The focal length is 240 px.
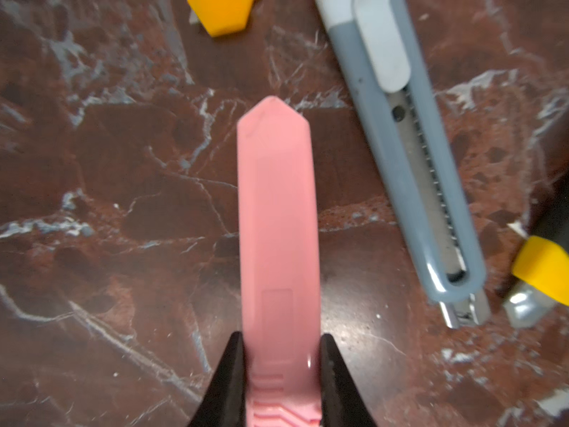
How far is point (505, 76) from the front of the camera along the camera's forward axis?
97 millimetres

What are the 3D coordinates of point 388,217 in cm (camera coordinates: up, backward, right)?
(-0.2, -10.8, 4.8)

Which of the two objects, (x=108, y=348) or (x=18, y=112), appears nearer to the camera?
(x=18, y=112)

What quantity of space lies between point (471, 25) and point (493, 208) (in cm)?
7.3

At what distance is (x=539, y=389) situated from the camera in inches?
4.92

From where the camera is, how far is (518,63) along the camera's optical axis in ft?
0.315

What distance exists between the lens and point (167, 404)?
0.428 feet

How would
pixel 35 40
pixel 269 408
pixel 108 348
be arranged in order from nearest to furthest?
pixel 269 408 < pixel 35 40 < pixel 108 348

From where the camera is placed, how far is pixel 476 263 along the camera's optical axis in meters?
0.101

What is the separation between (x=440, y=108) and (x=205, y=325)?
0.144 meters

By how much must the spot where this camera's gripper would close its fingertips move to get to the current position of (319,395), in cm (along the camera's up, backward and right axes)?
(-0.5, 1.9, 0.9)

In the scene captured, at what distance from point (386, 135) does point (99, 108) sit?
0.390ft

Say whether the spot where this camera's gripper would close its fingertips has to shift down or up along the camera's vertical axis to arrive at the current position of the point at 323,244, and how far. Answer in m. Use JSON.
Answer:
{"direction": "up", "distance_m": 0.036}

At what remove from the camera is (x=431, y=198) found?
0.320ft

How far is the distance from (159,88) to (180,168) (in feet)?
0.103

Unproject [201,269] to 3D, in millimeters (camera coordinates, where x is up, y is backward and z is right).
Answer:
(-25, -116, -40)

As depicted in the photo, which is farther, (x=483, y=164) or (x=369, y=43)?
(x=483, y=164)

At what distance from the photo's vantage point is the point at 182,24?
96 mm

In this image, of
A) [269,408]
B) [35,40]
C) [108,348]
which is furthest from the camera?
[108,348]

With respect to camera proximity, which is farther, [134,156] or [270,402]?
[134,156]

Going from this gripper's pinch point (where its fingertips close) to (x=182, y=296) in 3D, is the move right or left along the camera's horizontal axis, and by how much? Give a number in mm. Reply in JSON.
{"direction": "left", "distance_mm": 52}

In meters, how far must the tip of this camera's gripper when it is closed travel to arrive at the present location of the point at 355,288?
0.041

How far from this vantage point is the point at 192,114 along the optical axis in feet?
0.336

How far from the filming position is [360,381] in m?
0.125

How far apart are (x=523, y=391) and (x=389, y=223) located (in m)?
0.119

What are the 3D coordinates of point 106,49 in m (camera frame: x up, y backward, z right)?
(0.062, -0.099, -0.072)

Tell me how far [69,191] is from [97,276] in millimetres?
39
